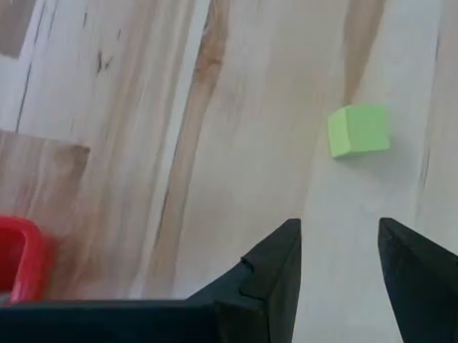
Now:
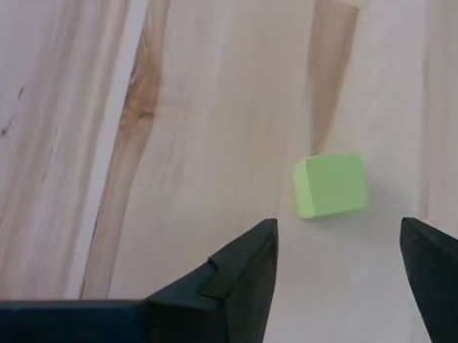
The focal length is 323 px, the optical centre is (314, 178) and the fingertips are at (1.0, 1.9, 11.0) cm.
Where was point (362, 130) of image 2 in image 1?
[384, 88]
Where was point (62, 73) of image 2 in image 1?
[150, 19]
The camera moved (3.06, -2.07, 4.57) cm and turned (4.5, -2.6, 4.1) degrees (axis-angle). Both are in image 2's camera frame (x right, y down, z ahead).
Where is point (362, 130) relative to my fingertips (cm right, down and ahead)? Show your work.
Same point in image 1: (384, 88)
Lens distortion: small
Corrected for the turn = (384, 88) rotated by (-4.5, 2.6, -4.1) degrees = (392, 109)
Disparity in x = 392 - 362 = 30 px
Pixels from centre = 392 - 314 = 78 px
Depth = (focal length · move right - pixels from centre · move ahead) / disparity = (323 · 3.06 - 78 · 4.57) / 30 = (988.38 - 356.46) / 30 = 631.92 / 30 = 21.1 cm
Right of the camera = (x - centre x) · depth / focal length = (362 - 314) · 21.1 / 323 = 3.1 cm
Down from the camera = (y - centre y) · depth / focal length = (130 - 178) · 21.1 / 323 = -3.1 cm
From the fingertips = (right, down, depth) - fingertips = (3.1, -3.1, 21.1) - (1.0, 1.9, 11.0) = (2.1, -5.0, 10.1) cm
Between the fingers? no
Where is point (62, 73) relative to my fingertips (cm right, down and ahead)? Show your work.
Same point in image 1: (150, 19)
Lens distortion: small
Corrected for the turn = (150, 19) rotated by (-4.5, 2.6, -4.1) degrees = (164, 63)
Disparity in x = 164 - 62 = 102 px
Pixels from centre = 164 - 314 = -150 px
Depth = (focal length · move right - pixels from centre · move ahead) / disparity = (323 · 3.06 - (-150) · 4.57) / 102 = (988.38 - (-685.5)) / 102 = 1673.88 / 102 = 16.4 cm
Right of the camera ≈ -13.0 cm
Down from the camera ≈ -5.5 cm
From the fingertips = (right, down, depth) - fingertips = (-13.0, -5.5, 16.4) - (1.0, 1.9, 11.0) = (-14.0, -7.4, 5.4) cm
Between the fingers? no
